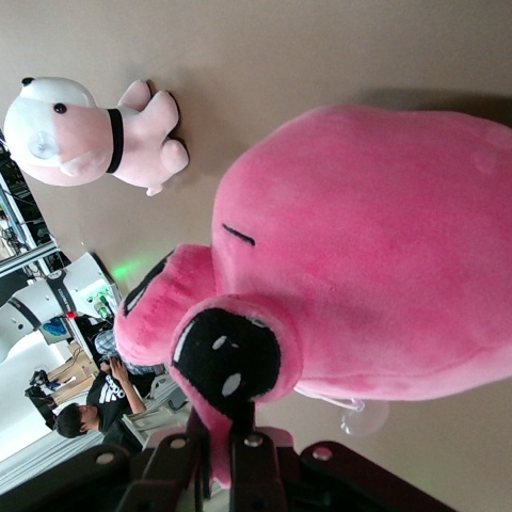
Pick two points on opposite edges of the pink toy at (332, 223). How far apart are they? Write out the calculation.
Physical size ~ 13.6 cm
Endpoints: (293, 121), (400, 400)
Size in pixels = sqrt((400 - 293)**2 + (400 - 121)**2) = 299 px
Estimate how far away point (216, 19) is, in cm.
35.4
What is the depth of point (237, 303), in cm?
14.1
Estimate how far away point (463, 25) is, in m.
0.212
